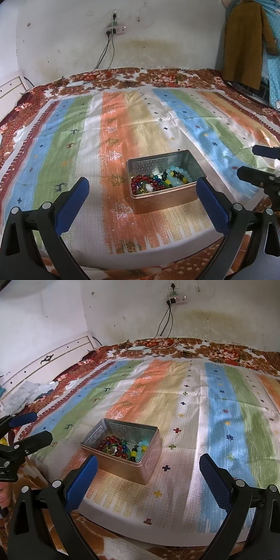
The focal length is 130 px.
Find the real distance, not the image one, between the tin at pixel (129,469) and the surface at (100,448).
a) 0.06m
b) 0.09m
c) 0.13m
Answer:
c) 0.13m
Judge whether the tin at pixel (129,469) lies more than 0.3m away from the camera.
a) No
b) Yes
Answer:
a) No
What's the camera depth reading for the surface at (106,519)?
a) 0.38m
b) 0.18m
Answer:
b) 0.18m
Depth reading at the surface at (169,340)?
a) 0.97m
b) 0.65m
Answer:
a) 0.97m
Would you say the surface at (100,448) lies more than 0.1m from where the camera is?
a) Yes
b) No
Answer:
a) Yes
So how far away from us is the surface at (179,456) in this picture?
a) 0.55m
b) 0.26m
c) 0.06m
d) 0.12m
Answer:
b) 0.26m
Of the surface at (178,444) and the surface at (62,486), which one is farther from the camera?
a) the surface at (62,486)
b) the surface at (178,444)
Answer:
b) the surface at (178,444)
